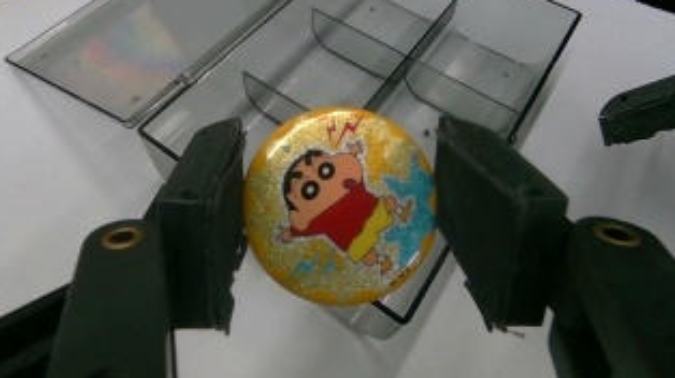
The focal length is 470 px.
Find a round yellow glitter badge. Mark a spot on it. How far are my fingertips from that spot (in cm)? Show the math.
Where the fingertips would meet: pixel (332, 160), depth ≈ 11.4 cm
Round yellow glitter badge: pixel (338, 179), depth ≈ 8.9 cm
Forward = object depth - fingertip depth = 8.9 - 11.4 = -2.5 cm
Right of the fingertips ≈ -0.1 cm
Down from the fingertips ≈ 0.2 cm
Straight-line distance = √(forward² + right² + down²) = √((-2.5)² + (-0.1)² + 0.2²) = 2.5 cm
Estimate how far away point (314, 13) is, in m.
0.25
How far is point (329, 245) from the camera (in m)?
0.09
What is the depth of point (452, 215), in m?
0.09
